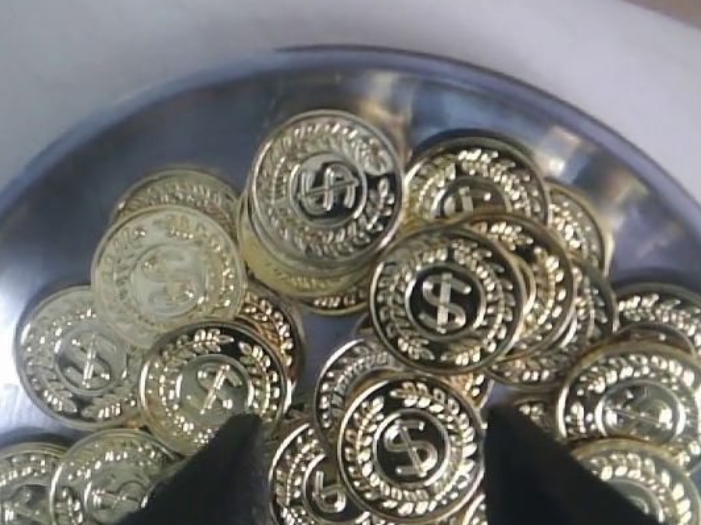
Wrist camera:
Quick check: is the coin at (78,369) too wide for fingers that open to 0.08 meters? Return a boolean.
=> false
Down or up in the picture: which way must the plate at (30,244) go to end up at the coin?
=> down
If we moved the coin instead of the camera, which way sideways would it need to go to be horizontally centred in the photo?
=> right
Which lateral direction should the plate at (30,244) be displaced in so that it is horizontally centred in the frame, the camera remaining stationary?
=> right
